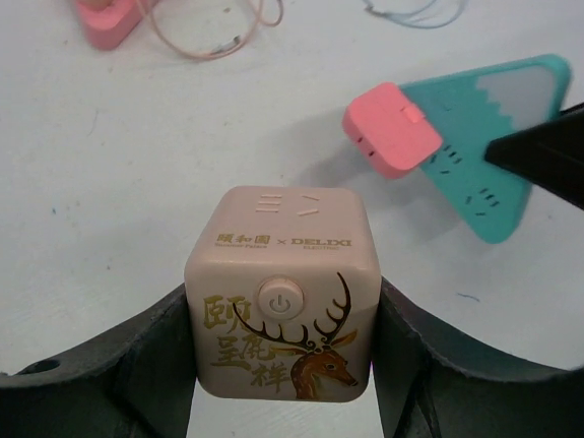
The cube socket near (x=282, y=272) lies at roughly 10.7 cm from the camera.
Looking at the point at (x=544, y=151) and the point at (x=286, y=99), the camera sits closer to the point at (x=544, y=151).
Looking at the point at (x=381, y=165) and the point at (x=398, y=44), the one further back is the point at (x=398, y=44).
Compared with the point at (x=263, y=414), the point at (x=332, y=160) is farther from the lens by 6.4 cm.
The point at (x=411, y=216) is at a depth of 37.4 cm.
